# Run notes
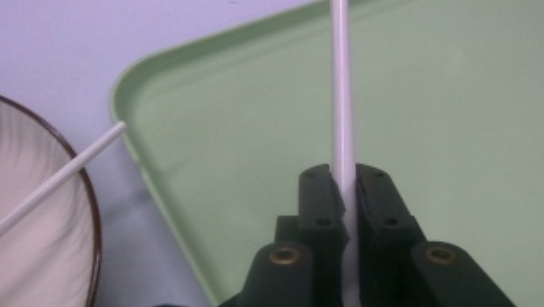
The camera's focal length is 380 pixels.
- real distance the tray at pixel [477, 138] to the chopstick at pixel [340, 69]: 4.5in.
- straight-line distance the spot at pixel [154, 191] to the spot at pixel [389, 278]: 4.5in.
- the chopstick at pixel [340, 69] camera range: 5.2in.
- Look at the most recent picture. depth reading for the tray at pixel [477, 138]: 7.8in.
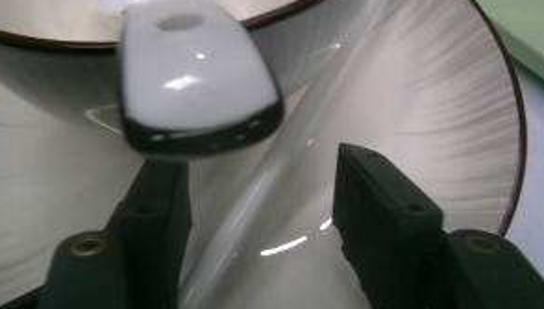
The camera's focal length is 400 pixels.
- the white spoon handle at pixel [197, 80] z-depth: 1.7in.
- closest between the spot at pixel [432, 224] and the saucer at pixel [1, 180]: The spot at pixel [432, 224].
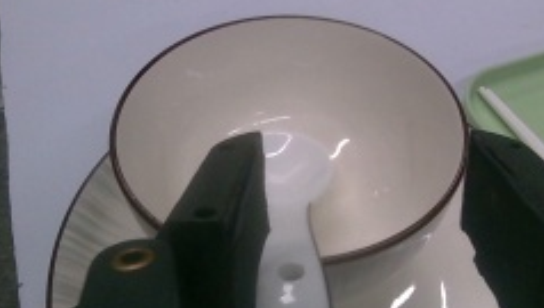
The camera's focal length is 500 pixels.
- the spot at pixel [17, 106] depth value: 10.9in.
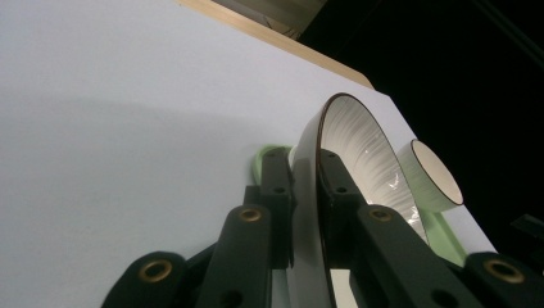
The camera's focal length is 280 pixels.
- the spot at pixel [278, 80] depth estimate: 16.0in.
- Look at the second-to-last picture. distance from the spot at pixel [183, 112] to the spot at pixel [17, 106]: 5.1in.
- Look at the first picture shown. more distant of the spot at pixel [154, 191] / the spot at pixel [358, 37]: The spot at pixel [358, 37].
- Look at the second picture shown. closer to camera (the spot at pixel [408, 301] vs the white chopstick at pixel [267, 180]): The spot at pixel [408, 301].
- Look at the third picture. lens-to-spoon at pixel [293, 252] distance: 4.6in.
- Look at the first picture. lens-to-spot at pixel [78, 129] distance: 7.6in.
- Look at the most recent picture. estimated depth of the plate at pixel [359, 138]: 7.6in.
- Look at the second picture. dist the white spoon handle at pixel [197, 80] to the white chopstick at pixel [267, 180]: 3.6in.
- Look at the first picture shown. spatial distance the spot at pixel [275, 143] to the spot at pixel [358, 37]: 3.9in.
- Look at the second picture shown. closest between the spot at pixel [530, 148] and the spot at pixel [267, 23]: The spot at pixel [267, 23].
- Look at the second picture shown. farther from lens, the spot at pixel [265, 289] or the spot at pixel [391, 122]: The spot at pixel [391, 122].
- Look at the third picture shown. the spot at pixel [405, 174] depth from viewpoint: 7.3in.
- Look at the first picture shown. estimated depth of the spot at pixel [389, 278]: 2.9in.
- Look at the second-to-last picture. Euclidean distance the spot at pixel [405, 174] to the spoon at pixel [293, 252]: 3.3in.
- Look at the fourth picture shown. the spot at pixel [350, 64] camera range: 56.0in.
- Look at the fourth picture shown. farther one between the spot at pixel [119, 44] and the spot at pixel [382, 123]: The spot at pixel [382, 123].
